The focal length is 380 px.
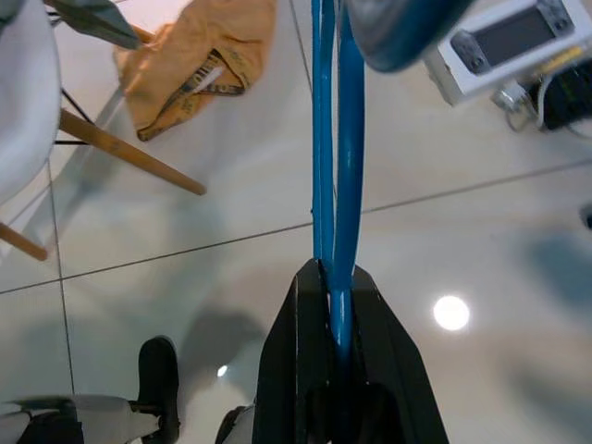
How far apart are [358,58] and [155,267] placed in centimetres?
72.0

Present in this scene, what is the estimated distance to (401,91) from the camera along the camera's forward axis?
0.637 meters

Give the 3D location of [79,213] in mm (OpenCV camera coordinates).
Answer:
(-447, -10, 766)

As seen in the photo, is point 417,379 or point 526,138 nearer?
point 417,379

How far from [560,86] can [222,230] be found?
0.601m

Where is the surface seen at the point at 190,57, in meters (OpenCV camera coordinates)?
(-0.209, -0.317, 0.734)

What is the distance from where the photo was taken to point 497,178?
0.613 m

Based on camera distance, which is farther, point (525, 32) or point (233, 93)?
point (233, 93)

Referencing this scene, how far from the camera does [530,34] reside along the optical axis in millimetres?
568

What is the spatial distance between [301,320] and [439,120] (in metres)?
0.631

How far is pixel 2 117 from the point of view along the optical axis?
0.299 m

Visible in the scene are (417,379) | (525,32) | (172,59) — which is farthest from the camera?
(172,59)

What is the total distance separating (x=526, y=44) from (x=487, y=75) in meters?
0.071

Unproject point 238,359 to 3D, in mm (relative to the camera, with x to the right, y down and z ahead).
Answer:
(-103, 254, 669)

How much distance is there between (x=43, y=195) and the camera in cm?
78.3

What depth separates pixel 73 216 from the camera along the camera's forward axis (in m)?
0.766

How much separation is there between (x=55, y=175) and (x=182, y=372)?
1.614 ft

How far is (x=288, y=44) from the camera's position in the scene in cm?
73.7

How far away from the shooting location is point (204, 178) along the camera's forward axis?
72.9cm

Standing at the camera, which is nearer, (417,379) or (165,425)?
(417,379)

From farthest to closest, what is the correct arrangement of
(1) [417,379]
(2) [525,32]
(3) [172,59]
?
1. (3) [172,59]
2. (2) [525,32]
3. (1) [417,379]

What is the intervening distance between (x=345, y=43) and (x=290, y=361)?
0.192 feet

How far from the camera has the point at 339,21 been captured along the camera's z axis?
66 millimetres
